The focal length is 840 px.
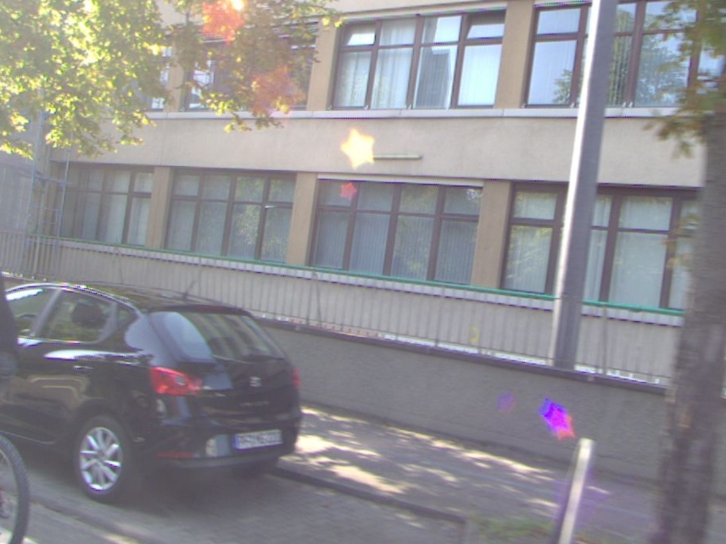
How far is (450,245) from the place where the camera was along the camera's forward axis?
20.9m

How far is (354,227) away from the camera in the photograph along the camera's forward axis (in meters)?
22.5

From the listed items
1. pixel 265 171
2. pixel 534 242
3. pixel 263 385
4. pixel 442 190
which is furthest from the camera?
pixel 265 171

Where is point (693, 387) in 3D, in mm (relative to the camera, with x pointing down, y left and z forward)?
(589, -1754, 4311)

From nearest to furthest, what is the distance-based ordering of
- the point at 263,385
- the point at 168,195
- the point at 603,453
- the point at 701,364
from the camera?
the point at 701,364 → the point at 263,385 → the point at 603,453 → the point at 168,195

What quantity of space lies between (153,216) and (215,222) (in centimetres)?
219

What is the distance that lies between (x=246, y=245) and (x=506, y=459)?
1726 centimetres

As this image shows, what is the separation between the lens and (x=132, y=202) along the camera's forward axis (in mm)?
27961

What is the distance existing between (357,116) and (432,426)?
541 inches

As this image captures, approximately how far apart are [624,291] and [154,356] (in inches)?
563

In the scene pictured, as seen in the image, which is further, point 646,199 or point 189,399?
point 646,199

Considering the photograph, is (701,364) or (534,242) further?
(534,242)

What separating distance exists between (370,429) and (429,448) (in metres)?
1.01

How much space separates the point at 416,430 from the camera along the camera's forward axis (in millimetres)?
9804

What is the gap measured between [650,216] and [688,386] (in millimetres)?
14529

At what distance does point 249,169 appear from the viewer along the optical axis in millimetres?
24352

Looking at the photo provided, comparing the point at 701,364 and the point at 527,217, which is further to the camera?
the point at 527,217

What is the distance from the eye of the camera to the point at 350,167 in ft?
72.9

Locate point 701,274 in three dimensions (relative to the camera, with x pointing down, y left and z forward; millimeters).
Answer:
(14, -1791, 4307)

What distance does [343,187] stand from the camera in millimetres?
23021

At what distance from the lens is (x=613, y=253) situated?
1812 centimetres

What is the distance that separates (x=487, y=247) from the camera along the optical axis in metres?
19.7

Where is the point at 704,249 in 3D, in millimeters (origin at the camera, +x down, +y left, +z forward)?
(-116, -1813, 4330)
